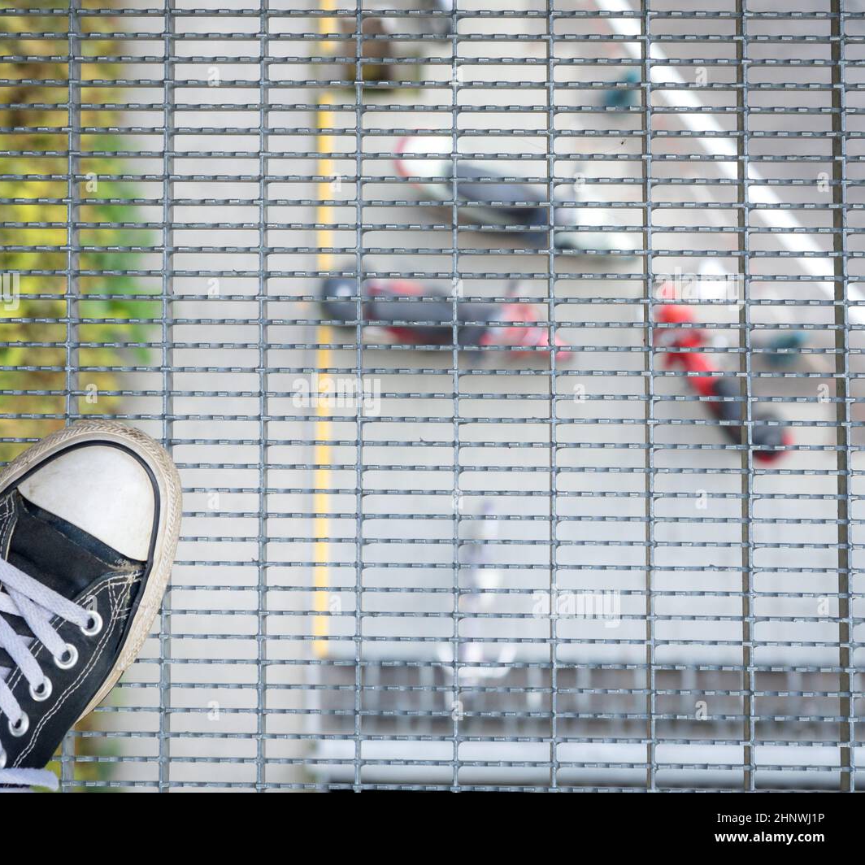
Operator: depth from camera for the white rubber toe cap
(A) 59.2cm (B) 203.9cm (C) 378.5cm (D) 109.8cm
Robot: (A) 59.2cm
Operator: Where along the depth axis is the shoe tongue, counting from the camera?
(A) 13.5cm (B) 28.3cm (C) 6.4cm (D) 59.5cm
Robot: (D) 59.5cm
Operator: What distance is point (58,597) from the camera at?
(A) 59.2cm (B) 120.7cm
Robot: (A) 59.2cm
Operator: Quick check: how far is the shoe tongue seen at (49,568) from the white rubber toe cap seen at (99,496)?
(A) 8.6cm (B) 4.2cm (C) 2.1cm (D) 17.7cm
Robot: (B) 4.2cm
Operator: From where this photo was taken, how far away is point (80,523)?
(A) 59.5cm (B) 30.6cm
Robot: (A) 59.5cm
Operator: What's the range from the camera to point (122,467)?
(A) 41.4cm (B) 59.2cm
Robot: (B) 59.2cm
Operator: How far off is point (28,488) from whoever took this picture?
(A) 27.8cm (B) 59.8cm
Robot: (B) 59.8cm
